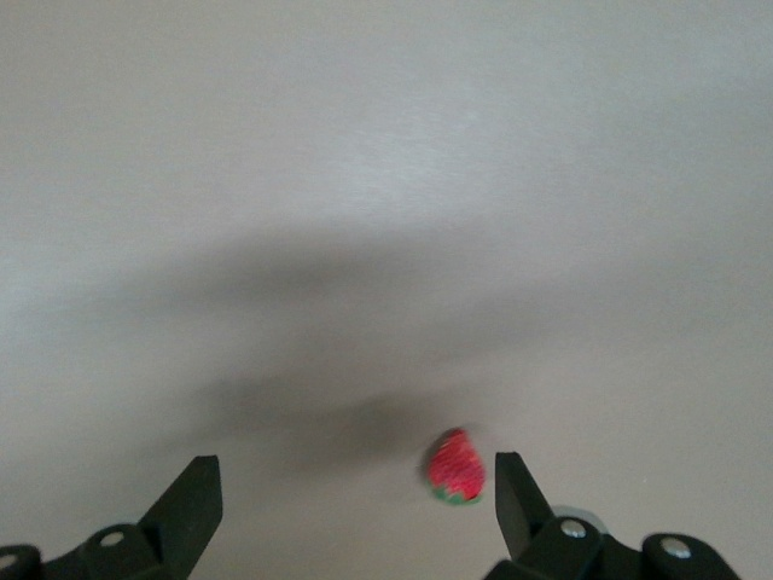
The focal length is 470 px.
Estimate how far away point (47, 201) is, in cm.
22.6
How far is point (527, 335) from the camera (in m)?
0.25
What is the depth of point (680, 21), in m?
0.23
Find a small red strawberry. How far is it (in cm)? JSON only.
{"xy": [454, 470], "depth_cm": 23.9}
